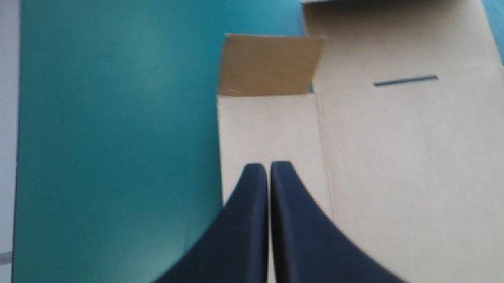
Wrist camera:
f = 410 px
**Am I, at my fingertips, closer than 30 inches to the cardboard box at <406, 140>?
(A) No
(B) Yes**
B

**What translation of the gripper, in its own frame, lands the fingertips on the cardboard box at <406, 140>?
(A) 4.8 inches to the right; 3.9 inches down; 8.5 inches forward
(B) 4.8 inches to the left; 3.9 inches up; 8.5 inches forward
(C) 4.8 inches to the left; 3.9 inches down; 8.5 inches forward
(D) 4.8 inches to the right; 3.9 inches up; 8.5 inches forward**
A

